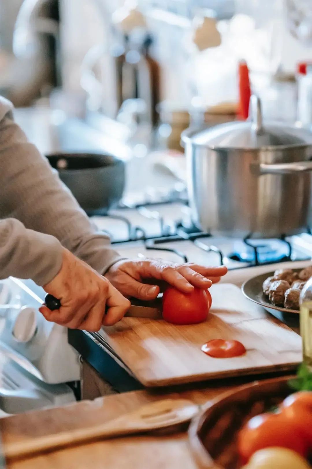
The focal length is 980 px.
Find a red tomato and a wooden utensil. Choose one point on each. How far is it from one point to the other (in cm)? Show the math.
Red tomato: pixel (270, 435), depth ≈ 110.7 cm
Wooden utensil: pixel (111, 428), depth ≈ 121.7 cm
Gap across the image ≈ 18.5 cm
Depth gap = 121.7 − 110.7 = 11.0 cm
Straight-line distance = √(gap across the image² + depth gap²) = √(18.5² + 11.0²) = 21.5 cm
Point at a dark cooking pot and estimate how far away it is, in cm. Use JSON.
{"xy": [92, 179], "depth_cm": 191.7}
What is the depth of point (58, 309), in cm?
145.4
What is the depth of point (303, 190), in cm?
170.5
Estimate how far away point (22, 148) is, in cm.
175.1
